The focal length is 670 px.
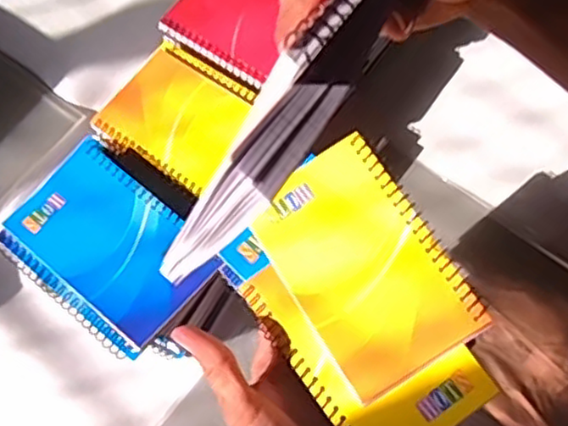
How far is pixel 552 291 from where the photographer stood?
0.524 meters

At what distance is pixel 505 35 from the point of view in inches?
14.21

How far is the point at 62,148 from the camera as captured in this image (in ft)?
1.917

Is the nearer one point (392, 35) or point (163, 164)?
point (392, 35)

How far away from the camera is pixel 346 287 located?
35.9 cm

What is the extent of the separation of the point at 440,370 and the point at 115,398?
27.5cm

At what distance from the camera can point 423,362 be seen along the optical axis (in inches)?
13.47

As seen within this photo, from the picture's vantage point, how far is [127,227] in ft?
1.497

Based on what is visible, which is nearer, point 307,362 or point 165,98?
point 307,362

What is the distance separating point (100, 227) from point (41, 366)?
0.439ft

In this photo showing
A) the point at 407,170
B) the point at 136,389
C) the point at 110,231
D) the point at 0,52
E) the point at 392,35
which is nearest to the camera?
the point at 392,35

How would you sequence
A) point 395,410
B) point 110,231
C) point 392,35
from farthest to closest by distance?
1. point 110,231
2. point 395,410
3. point 392,35

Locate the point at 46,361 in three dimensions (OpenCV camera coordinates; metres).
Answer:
(-0.182, 0.115, 0.515)

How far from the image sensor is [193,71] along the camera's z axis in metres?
0.525

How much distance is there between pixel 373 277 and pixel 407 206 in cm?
4.4

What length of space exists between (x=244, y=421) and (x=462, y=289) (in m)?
0.133

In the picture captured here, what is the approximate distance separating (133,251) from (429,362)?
0.212 m

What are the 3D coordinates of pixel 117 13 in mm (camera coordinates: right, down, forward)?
(-154, -182, 657)

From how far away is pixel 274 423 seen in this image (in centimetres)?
33.7

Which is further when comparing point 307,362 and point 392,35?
point 307,362

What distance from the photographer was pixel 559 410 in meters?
0.488

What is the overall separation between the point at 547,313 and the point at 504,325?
3.6 centimetres

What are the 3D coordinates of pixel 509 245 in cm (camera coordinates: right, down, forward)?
(18.7, 2.8, 54.4)
